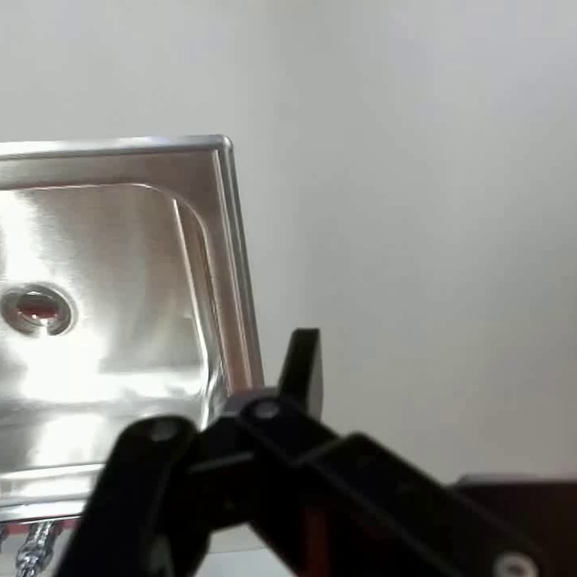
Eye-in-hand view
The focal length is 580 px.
**Question:** Sliding the drain straight sideways out of the frame, which way is the shorter trip, right or left?
**Answer:** left

**Question:** To centre the drain in the next shot, should the wrist yaw right or left?
**Answer:** left

